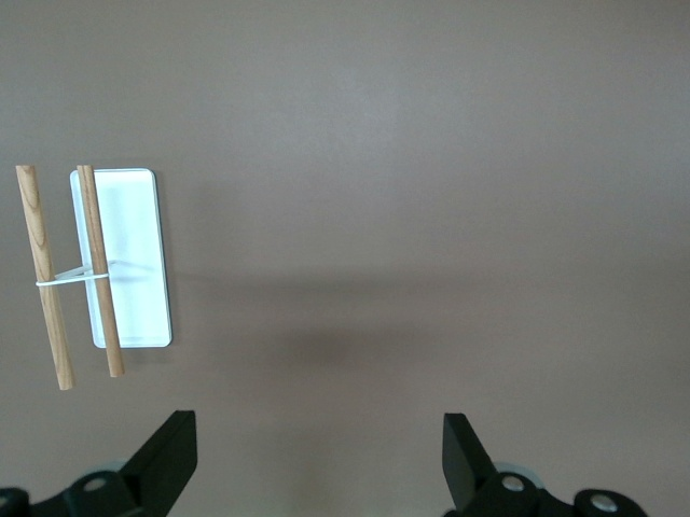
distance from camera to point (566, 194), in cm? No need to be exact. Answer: Around 54 centimeters
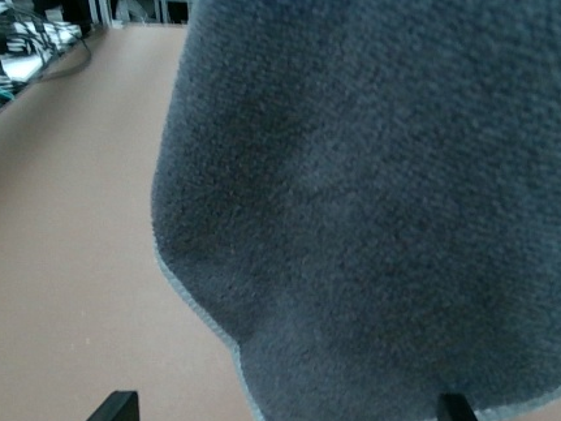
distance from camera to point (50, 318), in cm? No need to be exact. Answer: Around 51 centimeters
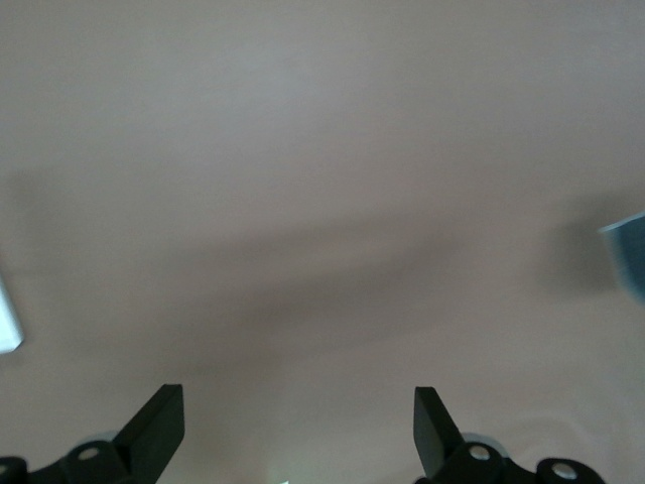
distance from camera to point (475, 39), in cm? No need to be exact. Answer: Around 51 centimeters
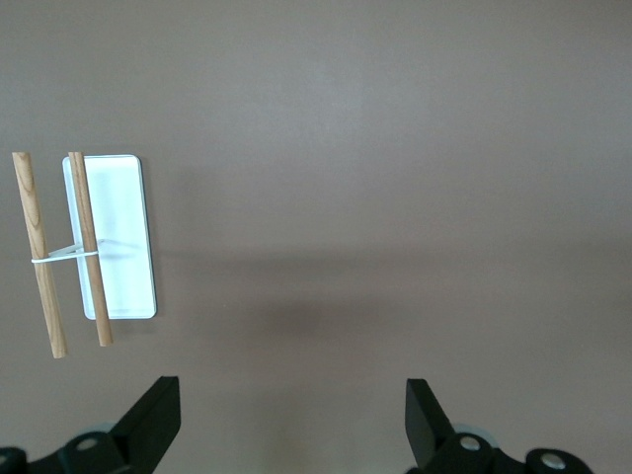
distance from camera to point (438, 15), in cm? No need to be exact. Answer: Around 50 centimeters
